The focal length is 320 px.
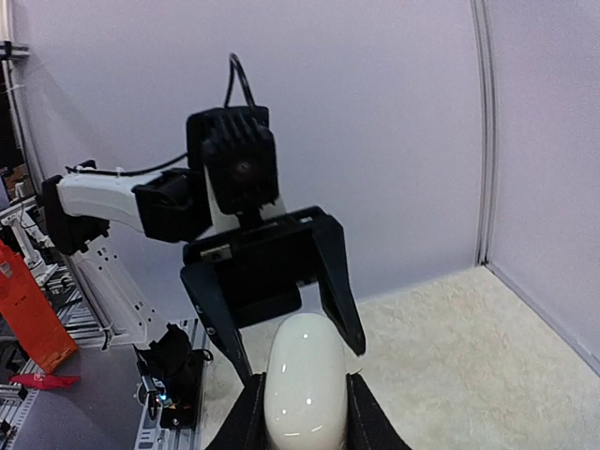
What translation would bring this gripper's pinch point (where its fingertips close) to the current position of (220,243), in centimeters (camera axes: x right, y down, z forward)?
(-5.5, -4.0, 11.6)

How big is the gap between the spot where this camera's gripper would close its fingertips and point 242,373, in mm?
62

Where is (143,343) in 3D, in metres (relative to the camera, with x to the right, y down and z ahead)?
(-0.254, 0.193, 0.449)

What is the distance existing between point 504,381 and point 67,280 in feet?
4.543

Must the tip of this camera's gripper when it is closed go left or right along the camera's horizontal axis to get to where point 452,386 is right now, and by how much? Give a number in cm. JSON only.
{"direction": "right", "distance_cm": 25.7}

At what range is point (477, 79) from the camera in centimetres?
60.5

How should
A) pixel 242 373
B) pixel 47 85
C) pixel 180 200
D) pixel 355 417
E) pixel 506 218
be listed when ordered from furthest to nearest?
pixel 506 218 > pixel 47 85 > pixel 180 200 > pixel 242 373 > pixel 355 417

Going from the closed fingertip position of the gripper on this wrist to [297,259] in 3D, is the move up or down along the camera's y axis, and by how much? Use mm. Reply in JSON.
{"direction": "up", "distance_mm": 28}

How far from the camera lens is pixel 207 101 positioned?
56.0cm

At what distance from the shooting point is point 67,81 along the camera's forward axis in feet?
1.602

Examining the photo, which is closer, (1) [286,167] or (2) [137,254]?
(1) [286,167]

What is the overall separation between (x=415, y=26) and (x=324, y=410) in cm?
69.7

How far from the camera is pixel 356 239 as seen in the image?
71.5cm

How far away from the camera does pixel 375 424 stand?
6.3 centimetres

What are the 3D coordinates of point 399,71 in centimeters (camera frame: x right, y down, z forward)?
(20.1, -31.0, 58.3)

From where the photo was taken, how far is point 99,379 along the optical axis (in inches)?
22.38

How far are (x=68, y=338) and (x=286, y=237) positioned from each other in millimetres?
782

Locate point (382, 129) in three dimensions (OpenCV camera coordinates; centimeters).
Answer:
(16.6, -19.3, 62.7)

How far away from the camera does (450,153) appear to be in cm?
66.7

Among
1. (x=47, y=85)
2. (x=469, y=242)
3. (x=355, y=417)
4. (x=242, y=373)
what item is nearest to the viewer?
(x=355, y=417)

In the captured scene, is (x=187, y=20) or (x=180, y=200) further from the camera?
(x=187, y=20)

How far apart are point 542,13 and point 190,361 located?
0.968 m

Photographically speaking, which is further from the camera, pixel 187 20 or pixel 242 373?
pixel 187 20

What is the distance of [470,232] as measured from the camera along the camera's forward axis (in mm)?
759

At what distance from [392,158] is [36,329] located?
0.925 meters

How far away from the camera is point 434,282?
0.726 meters

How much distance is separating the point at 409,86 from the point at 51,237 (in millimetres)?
704
